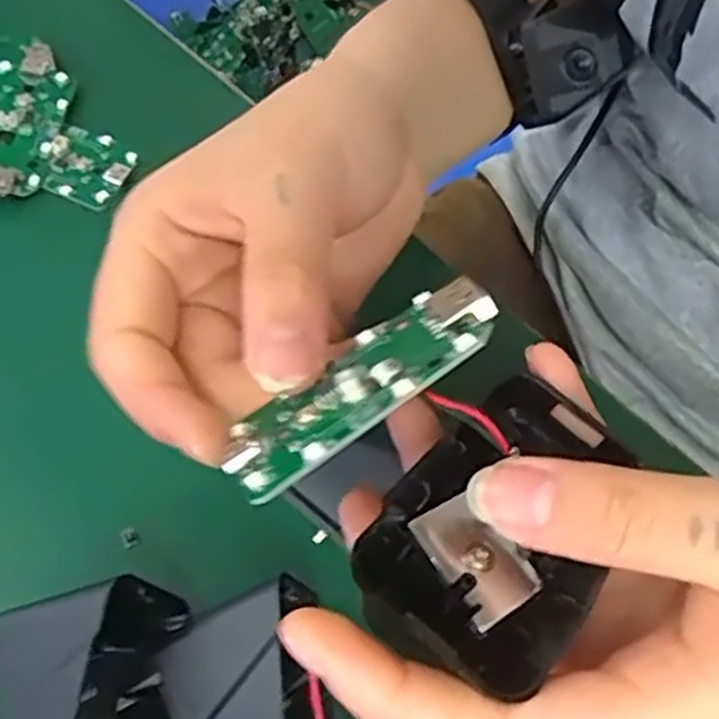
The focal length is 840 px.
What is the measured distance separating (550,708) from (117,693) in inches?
5.31

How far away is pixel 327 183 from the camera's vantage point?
20.7 cm

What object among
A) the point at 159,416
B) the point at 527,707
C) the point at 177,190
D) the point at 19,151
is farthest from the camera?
the point at 19,151

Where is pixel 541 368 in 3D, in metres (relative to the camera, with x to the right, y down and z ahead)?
(0.044, 0.002, 0.198)

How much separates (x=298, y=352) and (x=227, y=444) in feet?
0.08

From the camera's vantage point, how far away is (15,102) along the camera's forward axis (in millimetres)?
339

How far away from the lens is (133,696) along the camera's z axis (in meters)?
0.23

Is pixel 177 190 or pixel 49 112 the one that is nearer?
pixel 177 190

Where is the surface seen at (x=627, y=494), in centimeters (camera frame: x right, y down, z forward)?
(5.2, 2.6, 15.9)

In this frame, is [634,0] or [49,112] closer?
[634,0]

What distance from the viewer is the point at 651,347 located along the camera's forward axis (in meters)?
0.35

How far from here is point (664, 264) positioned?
354 mm

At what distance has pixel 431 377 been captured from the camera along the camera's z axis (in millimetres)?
169

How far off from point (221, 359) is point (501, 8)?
7.21 inches

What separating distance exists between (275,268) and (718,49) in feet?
0.50

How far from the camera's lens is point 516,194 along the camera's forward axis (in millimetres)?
397

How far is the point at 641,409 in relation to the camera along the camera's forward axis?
1.188 ft

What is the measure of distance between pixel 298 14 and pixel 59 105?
0.50m

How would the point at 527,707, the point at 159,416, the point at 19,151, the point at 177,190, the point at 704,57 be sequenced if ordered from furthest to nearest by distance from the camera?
the point at 19,151, the point at 704,57, the point at 177,190, the point at 159,416, the point at 527,707

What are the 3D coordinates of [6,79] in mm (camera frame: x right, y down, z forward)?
(-138, -110, 342)

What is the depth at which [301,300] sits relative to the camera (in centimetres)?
19.0

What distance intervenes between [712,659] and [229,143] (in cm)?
17.3

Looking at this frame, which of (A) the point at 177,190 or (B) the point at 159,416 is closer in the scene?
(B) the point at 159,416
